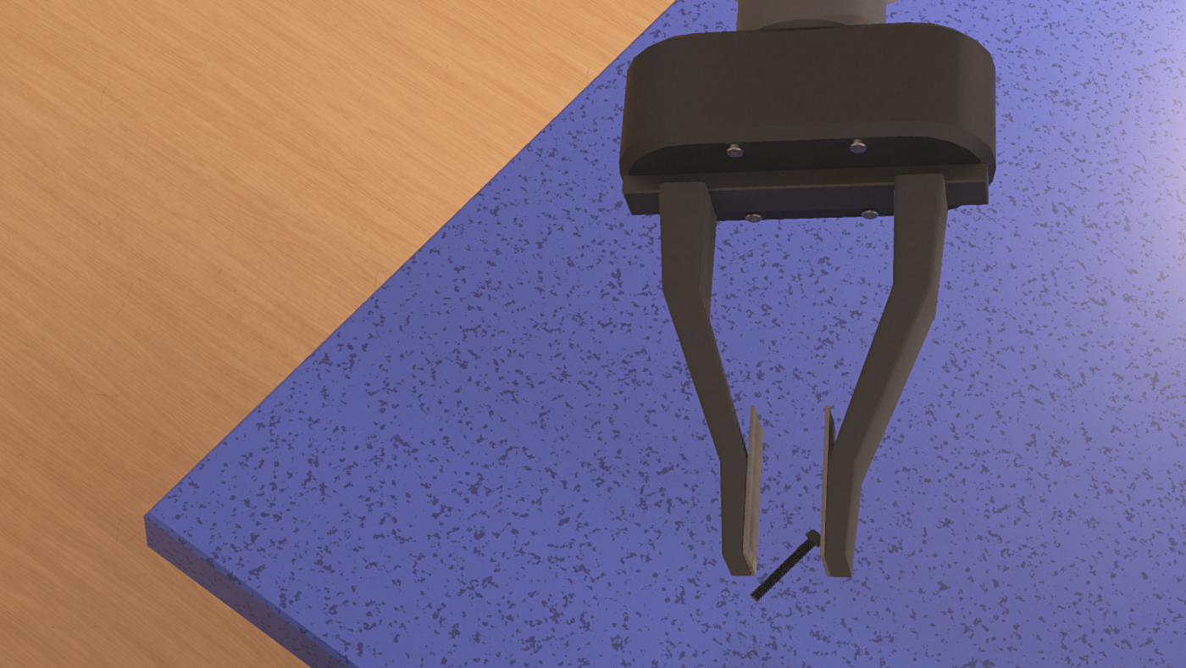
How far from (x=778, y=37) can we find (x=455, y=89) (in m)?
1.541

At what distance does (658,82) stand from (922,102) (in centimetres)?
7.5

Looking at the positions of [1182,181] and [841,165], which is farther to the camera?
[1182,181]

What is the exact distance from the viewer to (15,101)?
1.985 meters

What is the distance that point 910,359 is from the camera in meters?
0.529

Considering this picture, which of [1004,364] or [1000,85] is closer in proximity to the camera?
[1004,364]

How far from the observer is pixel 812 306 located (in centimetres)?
92.6

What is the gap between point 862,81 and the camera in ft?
1.764

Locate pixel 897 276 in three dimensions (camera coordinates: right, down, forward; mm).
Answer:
(82, -15, 526)

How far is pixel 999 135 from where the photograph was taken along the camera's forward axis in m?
1.004

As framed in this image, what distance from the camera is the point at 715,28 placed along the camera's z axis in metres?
1.022

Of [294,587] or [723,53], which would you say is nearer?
[723,53]

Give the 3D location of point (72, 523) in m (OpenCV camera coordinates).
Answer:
(-0.457, 0.166, 1.722)

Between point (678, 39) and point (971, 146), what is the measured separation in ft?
0.290

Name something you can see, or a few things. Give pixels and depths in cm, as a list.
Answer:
- bolt (787,565): 50.8 cm

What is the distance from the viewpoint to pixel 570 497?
850 mm

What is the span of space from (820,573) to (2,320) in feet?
3.904

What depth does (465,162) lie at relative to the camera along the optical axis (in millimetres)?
2013
